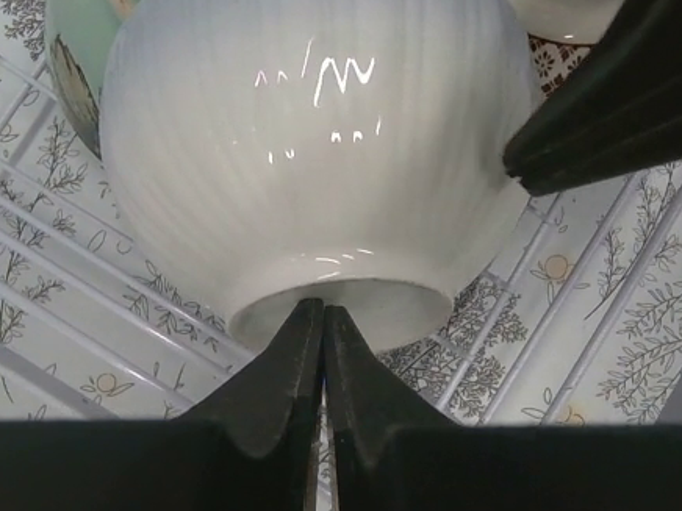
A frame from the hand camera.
Input: What's the camera depth reading for the plain white ribbed bowl near x=310, y=128?
A: 0.175 meters
B: 0.118 meters
Output: B
Input: What's the camera depth reading for the surface at x=488, y=350?
A: 0.118 meters
B: 0.054 meters
C: 0.256 meters
D: 0.025 meters
Output: C
Input: What's the camera depth reading for the surface at x=204, y=17?
A: 0.027 meters
B: 0.122 meters
C: 0.057 meters
Output: B
Input: What's the camera depth reading for the surface at x=548, y=102?
A: 0.109 meters
B: 0.180 meters
C: 0.496 meters
D: 0.299 meters
Output: A
Input: What's the camera depth reading for the surface at x=670, y=321?
A: 0.122 meters
B: 0.263 meters
C: 0.179 meters
Output: B
